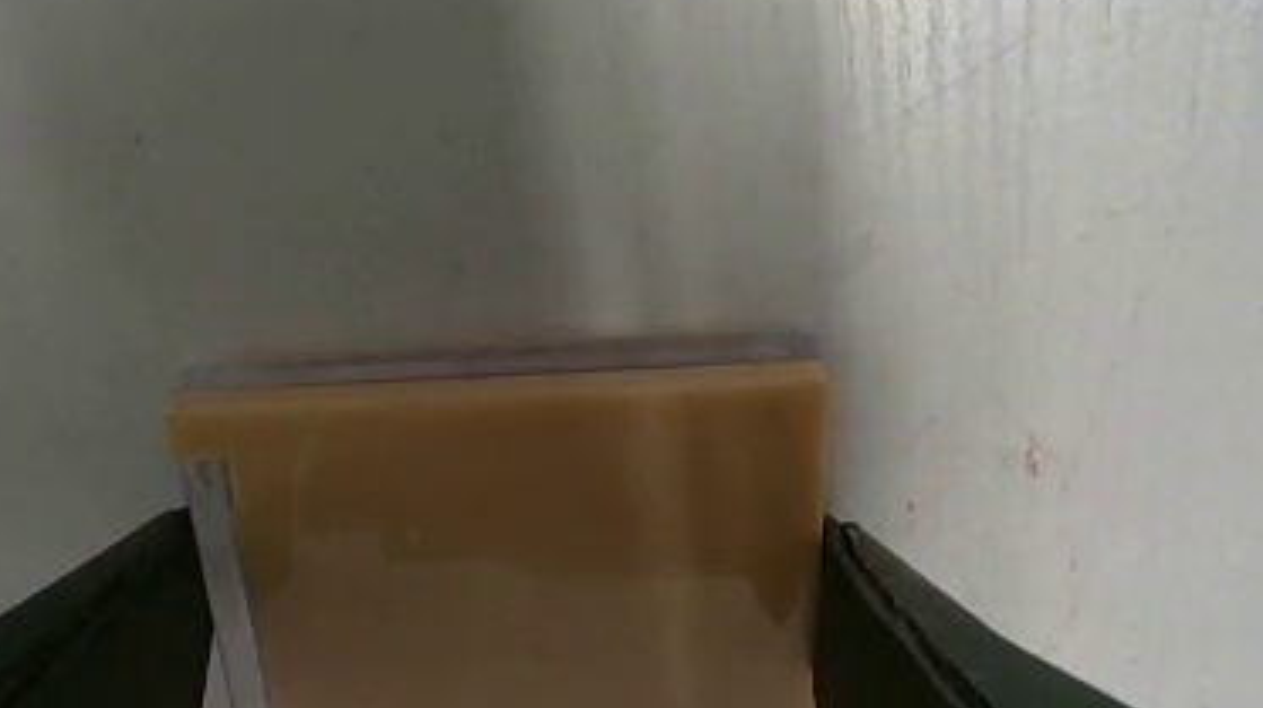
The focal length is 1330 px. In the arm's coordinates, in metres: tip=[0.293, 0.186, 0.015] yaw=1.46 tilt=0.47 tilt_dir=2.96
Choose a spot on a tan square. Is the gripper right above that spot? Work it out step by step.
Tan square: pixel (536, 587)
Spot straight below the gripper: (513, 550)
Error right in the image ≈ 0.002 m
Error up in the image ≈ 0.001 m
Image right, in the arm's axes = (cos(yaw), sin(yaw)) = (cos(1.46), sin(1.46)) = (0.111, 0.994)
Image up, in the arm's axes = (-sin(yaw), cos(yaw)) = (-0.994, 0.111)
Move = error right × image right + error up × image up = 0.002 × (0.111, 0.994) + 0.001 × (-0.994, 0.111) = (-0.001, 0.002) m
New position = tip + move = (0.293, 0.186) + (-0.001, 0.002) = (0.292, 0.188) m
Length of the move = √((-0.001)² + 0.002²) = 0.002 m
Lined up (within 0.02 m)? 0.002 < 0.02, so yes
